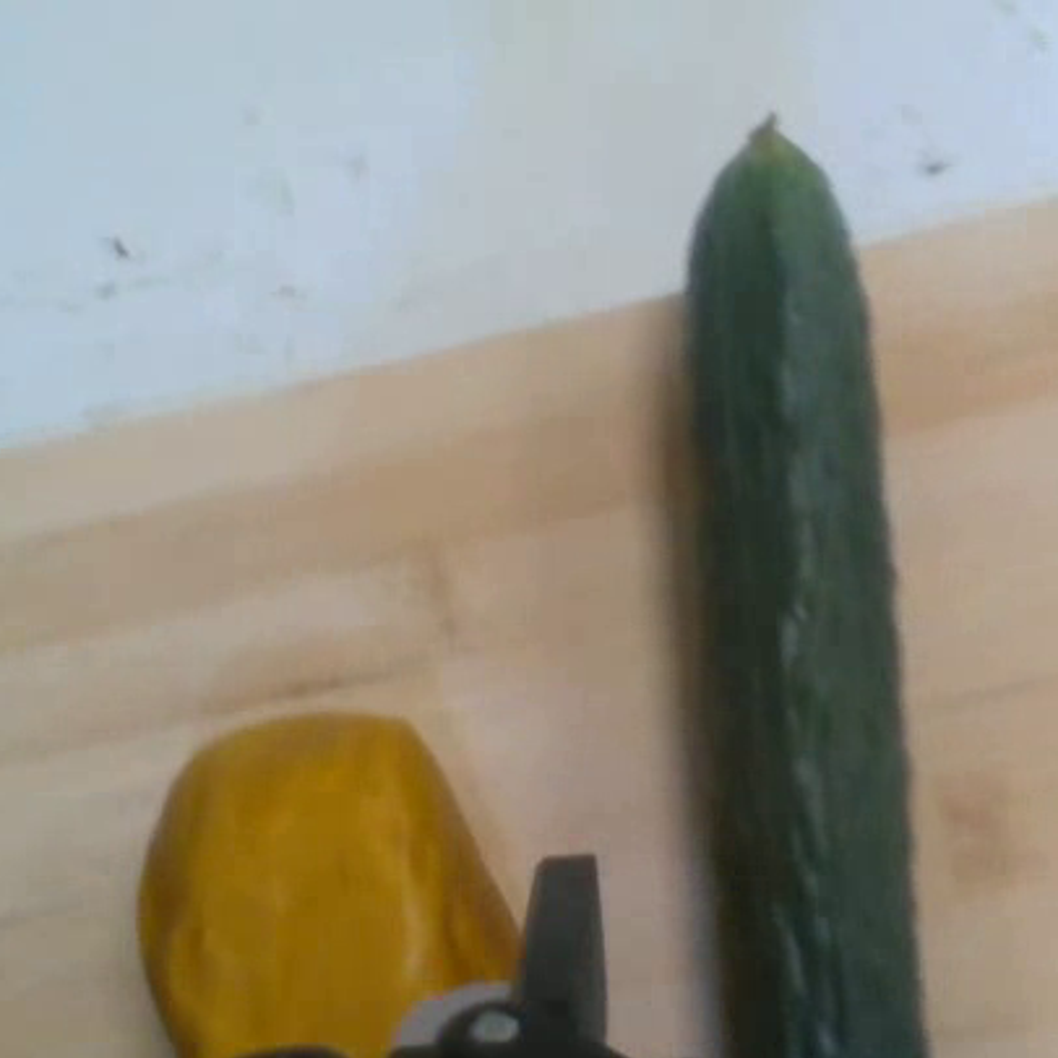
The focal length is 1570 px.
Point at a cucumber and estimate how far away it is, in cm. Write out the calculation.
Location: (793, 600)
Edges: (702, 643), (897, 629)
Size in pixels = sqrt((897 - 702)^2 + (643 - 629)^2) = 196 px
Actual size ≈ 3.7 cm
Distance = focal length * actual size / size in pixels = 1570 * 3.7 / 196 = 29.6 cm
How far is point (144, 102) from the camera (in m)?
0.375
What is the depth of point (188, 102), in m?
0.374
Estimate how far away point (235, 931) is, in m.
0.259
